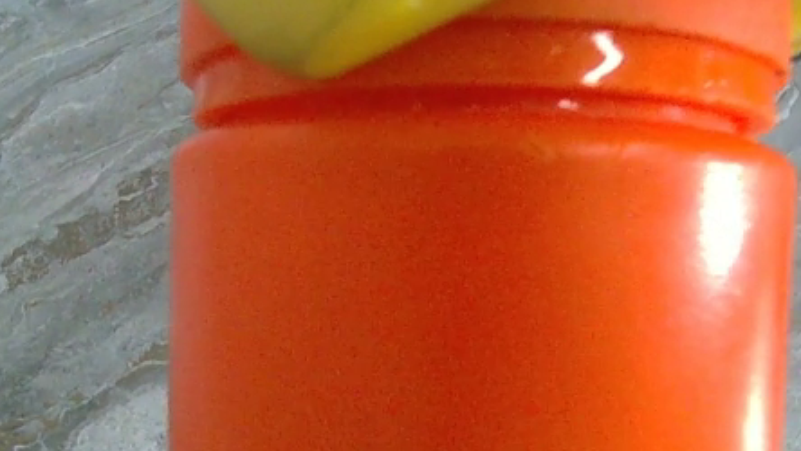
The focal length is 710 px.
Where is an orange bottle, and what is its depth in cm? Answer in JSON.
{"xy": [482, 266], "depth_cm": 4.7}
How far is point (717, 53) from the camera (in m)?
0.05
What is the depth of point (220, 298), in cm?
5.3
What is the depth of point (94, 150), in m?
0.42
